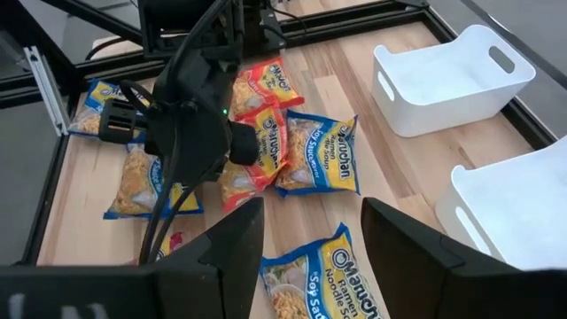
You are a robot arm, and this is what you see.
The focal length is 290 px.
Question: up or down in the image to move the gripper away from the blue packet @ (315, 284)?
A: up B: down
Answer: A: up

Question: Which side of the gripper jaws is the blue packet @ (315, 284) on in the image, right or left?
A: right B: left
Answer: A: right

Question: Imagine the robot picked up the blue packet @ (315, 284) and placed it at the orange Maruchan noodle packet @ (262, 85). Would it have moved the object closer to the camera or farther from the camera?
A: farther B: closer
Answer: A: farther

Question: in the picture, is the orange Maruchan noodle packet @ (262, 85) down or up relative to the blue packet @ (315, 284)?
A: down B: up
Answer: B: up

